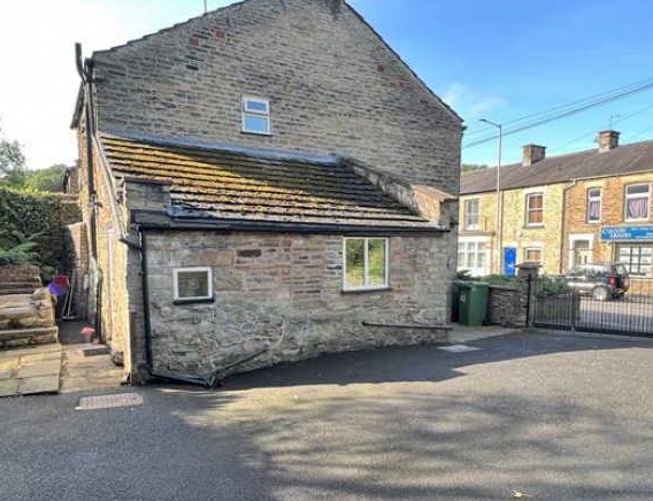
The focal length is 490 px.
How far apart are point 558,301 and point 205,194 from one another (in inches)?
402

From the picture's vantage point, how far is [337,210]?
1057 cm

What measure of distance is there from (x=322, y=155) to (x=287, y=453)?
994 cm

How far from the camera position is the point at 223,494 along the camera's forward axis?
13.4 feet

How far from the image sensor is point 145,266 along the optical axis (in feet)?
25.5

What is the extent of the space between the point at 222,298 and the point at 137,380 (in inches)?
75.5

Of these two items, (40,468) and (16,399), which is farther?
(16,399)

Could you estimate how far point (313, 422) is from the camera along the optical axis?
232 inches

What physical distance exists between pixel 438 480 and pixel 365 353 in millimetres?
5700

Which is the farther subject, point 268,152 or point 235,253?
point 268,152

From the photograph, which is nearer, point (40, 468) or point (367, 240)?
point (40, 468)

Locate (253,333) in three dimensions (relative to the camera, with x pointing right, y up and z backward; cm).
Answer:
(-133, -153, -890)

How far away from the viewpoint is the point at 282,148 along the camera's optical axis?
43.3 feet

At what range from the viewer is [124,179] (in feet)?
25.5

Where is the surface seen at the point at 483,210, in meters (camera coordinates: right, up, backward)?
(10.78, 2.67, -34.25)

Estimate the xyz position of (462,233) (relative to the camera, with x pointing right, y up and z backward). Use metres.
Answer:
(9.65, 1.13, -35.18)

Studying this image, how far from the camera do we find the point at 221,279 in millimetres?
8523

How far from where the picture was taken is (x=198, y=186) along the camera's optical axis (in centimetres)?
947

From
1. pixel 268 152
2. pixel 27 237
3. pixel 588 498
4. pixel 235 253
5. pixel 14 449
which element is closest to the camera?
pixel 588 498

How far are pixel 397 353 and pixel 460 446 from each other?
195 inches

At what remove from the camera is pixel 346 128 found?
14.3m

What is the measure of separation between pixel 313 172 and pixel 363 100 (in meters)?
3.74

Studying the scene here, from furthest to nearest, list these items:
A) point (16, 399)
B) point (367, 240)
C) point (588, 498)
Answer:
point (367, 240) > point (16, 399) > point (588, 498)
